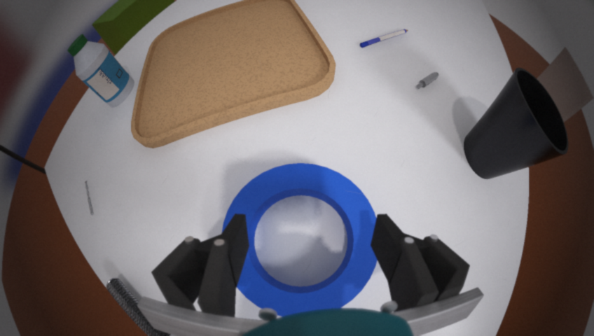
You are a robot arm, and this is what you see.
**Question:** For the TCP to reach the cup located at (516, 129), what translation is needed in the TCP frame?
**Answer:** Right by 163 mm, then up by 69 mm, then forward by 4 mm

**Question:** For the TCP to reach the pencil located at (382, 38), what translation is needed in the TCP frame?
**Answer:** Right by 110 mm, then up by 167 mm, then forward by 181 mm

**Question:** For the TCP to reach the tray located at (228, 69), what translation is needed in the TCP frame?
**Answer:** Left by 91 mm, then up by 114 mm, then forward by 155 mm

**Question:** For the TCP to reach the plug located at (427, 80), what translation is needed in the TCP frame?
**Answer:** Right by 148 mm, then up by 108 mm, then forward by 127 mm

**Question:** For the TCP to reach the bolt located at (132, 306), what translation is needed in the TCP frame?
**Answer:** Left by 160 mm, then down by 87 mm, then back by 23 mm

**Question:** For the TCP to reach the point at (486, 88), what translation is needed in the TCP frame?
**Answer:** Right by 278 mm, then up by 119 mm, then forward by 140 mm

